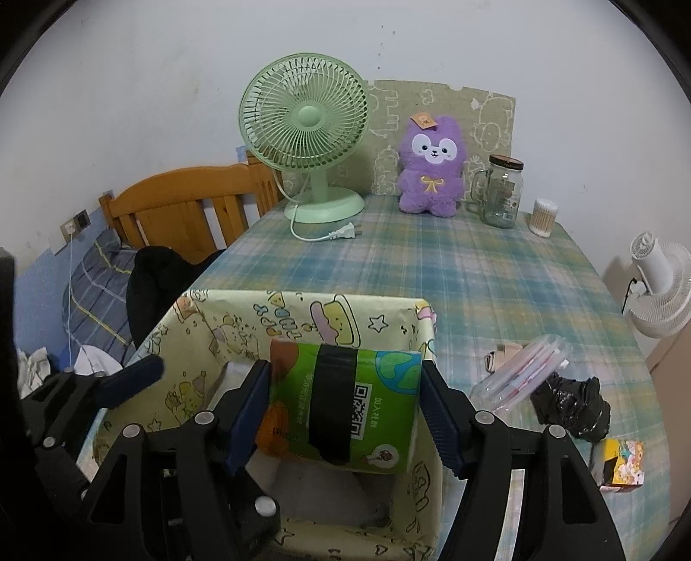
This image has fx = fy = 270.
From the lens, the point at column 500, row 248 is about 40.2 cm away.
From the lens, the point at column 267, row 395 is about 10.8 cm away.
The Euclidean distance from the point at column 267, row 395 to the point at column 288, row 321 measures 9.0 cm.
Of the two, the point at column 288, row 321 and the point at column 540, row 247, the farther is the point at column 540, row 247.
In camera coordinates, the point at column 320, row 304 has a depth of 18.1 cm.
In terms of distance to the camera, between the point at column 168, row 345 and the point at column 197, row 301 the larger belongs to the point at column 197, row 301.
